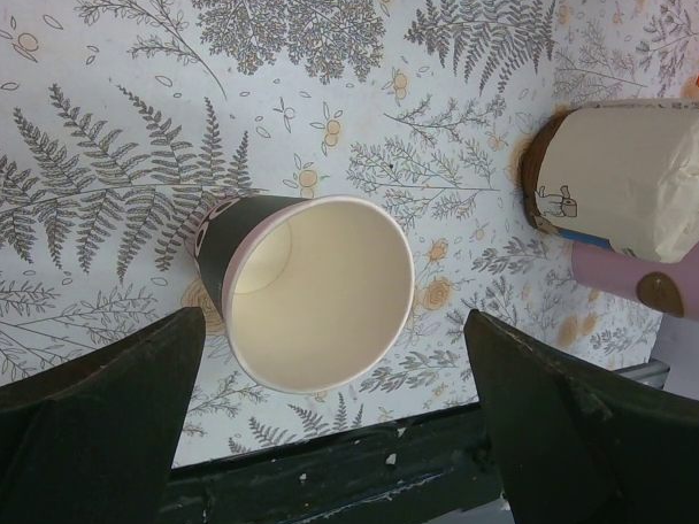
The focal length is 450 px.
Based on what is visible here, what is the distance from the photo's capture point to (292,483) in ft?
1.16

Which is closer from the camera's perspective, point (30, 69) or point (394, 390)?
point (30, 69)

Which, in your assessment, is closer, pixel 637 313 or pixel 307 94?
pixel 307 94

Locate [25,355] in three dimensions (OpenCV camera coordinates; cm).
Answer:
(-16.9, 4.9, 22.8)

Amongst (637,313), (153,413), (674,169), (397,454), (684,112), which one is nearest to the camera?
(153,413)

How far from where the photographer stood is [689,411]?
2.69 inches

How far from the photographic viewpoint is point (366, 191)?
316 mm

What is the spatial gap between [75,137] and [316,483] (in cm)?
30.5

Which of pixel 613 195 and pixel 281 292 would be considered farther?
pixel 613 195

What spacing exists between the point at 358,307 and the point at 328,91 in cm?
14.1

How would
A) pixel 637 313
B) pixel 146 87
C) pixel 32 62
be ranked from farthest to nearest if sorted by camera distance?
pixel 637 313
pixel 146 87
pixel 32 62

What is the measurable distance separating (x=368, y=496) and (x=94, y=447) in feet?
1.22

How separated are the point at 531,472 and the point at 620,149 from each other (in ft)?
1.01

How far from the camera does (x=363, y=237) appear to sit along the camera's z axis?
21.7 centimetres

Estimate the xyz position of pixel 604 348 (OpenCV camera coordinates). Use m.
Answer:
(0.320, 0.109, 0.568)

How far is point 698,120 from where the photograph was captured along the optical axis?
1.022 feet

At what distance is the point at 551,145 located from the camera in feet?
1.23

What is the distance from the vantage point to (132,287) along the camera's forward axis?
0.817ft

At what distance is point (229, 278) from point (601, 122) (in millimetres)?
331

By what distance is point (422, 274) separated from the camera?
1.197 ft

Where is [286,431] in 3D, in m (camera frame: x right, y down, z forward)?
(-0.047, 0.126, 0.332)

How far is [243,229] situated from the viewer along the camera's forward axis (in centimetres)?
18.3

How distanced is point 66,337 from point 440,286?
0.891 feet
